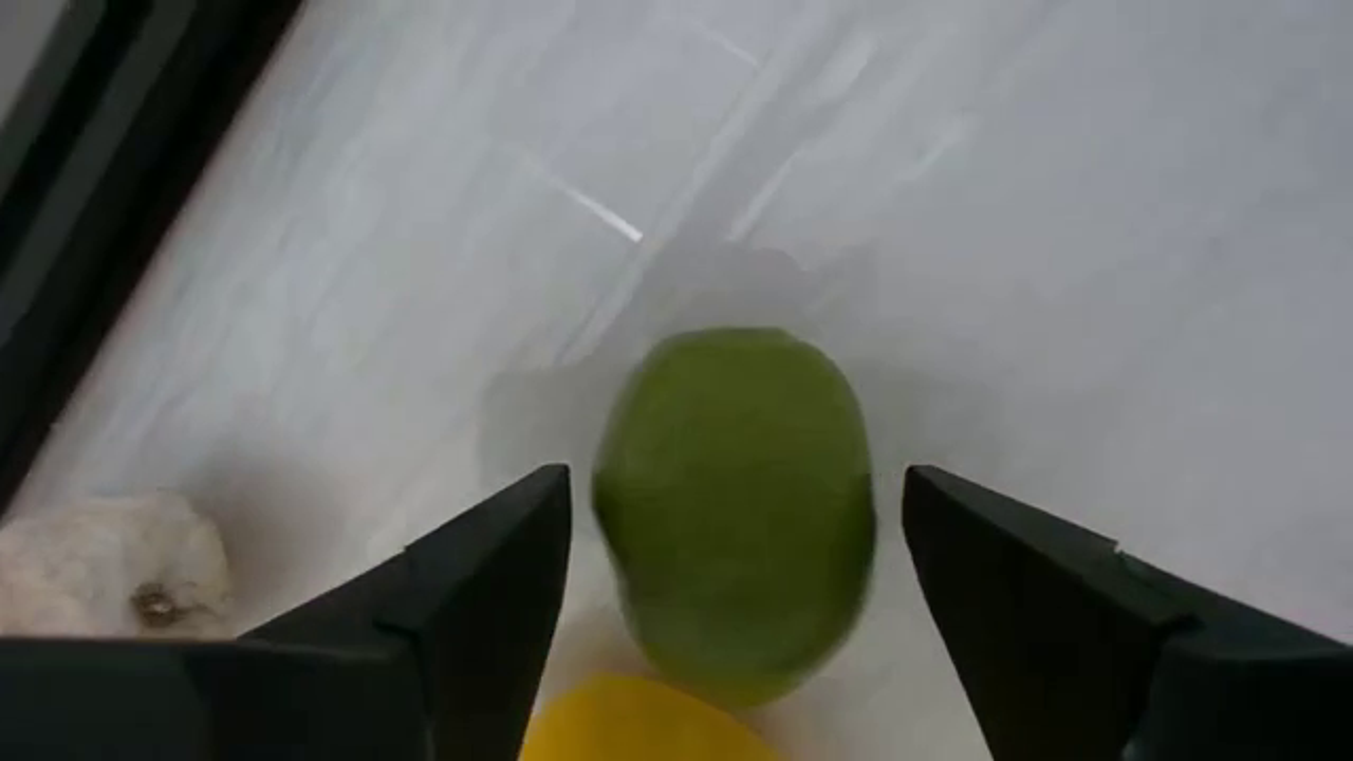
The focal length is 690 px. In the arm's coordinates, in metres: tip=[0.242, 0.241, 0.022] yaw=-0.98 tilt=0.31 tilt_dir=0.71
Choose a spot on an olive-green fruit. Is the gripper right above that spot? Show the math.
Olive-green fruit: pixel (736, 527)
Spot straight below the gripper: (745, 506)
Gap right in the image ≈ -0.002 m
Gap up in the image ≈ 0.001 m
Image right, in the arm's axes = (cos(yaw), sin(yaw)) = (cos(-0.98), sin(-0.98)) = (0.557, -0.830)
Image up, in the arm's axes = (-sin(yaw), cos(yaw)) = (0.830, 0.557)
Move = gap right × image right + gap up × image up = -0.002 × (0.557, -0.830) + 0.001 × (0.830, 0.557) = (0.000, 0.002) m
Goal = tip + move = (0.242, 0.241) + (0.000, 0.002) = (0.242, 0.243) m
Length of the move = √(0.000² + 0.002²) = 0.002 m
Lined up (within 0.02 m)? 0.002 < 0.02, so yes
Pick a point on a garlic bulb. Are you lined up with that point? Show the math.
Garlic bulb: pixel (96, 561)
Spot straight below the gripper: (745, 506)
Gap right in the image ≈ -0.103 m
Gap up in the image ≈ -0.009 m
Image right, in the arm's axes = (cos(yaw), sin(yaw)) = (cos(-0.98), sin(-0.98)) = (0.557, -0.830)
Image up, in the arm's axes = (-sin(yaw), cos(yaw)) = (0.830, 0.557)
Move = gap right × image right + gap up × image up = -0.103 × (0.557, -0.830) + (-0.009) × (0.830, 0.557) = (-0.065, 0.080) m
Goal = tip + move = (0.242, 0.241) + (-0.065, 0.080) = (0.177, 0.321) m
Length of the move = √((-0.065)² + 0.080²) = 0.103 m
Lined up (within 0.02 m)? 0.103 ≥ 0.02, so no
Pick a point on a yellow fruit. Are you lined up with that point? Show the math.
Yellow fruit: pixel (643, 726)
Spot straight below the gripper: (745, 506)
Gap right in the image ≈ -0.017 m
Gap up in the image ≈ -0.044 m
Image right, in the arm's axes = (cos(yaw), sin(yaw)) = (cos(-0.98), sin(-0.98)) = (0.557, -0.830)
Image up, in the arm's axes = (-sin(yaw), cos(yaw)) = (0.830, 0.557)
Move = gap right × image right + gap up × image up = -0.017 × (0.557, -0.830) + (-0.044) × (0.830, 0.557) = (-0.046, -0.010) m
Goal = tip + move = (0.242, 0.241) + (-0.046, -0.010) = (0.196, 0.231) m
Length of the move = √((-0.046)² + (-0.010)²) = 0.047 m
Lined up (within 0.02 m)? 0.047 ≥ 0.02, so no
